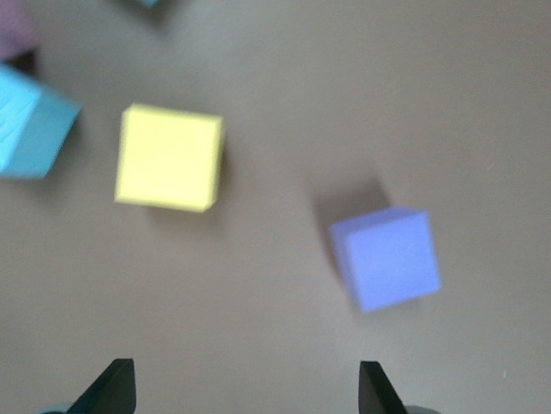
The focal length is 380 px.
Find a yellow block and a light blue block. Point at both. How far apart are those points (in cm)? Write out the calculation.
Yellow block: pixel (170, 150), depth ~ 25.2 cm
Light blue block: pixel (13, 122), depth ~ 24.8 cm
Difference in the image plane ~ 10.5 cm
Depth difference = 25.2 - 24.8 = 0.4 cm
Straight-line distance = sqrt(difference in the image plane**2 + depth difference**2) = sqrt(10.5**2 + 0.4**2) = 10.5 cm
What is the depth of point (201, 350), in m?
0.338
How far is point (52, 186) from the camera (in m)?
0.312
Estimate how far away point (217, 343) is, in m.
0.337
